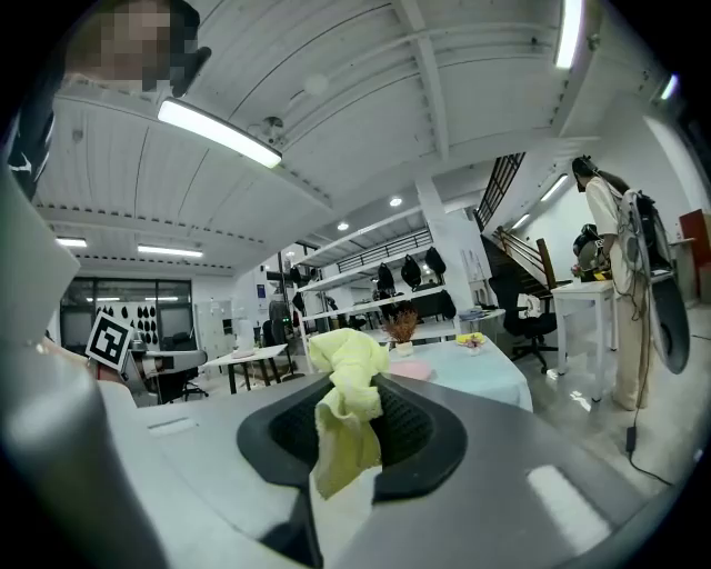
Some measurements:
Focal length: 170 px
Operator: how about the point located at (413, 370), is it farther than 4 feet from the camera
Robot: no
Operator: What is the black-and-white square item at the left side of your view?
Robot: A printed fiducial marker
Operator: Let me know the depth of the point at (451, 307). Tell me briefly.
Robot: Around 4 feet.
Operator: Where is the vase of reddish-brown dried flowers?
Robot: It is on the table with the pale blue covering.
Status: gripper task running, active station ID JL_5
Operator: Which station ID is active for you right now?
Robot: JL_5
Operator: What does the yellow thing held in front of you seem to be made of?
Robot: It seems to be made of soft fabric.
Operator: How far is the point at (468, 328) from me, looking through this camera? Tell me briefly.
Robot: About 5 feet.
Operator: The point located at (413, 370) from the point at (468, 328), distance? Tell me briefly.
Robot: 4 feet or so.
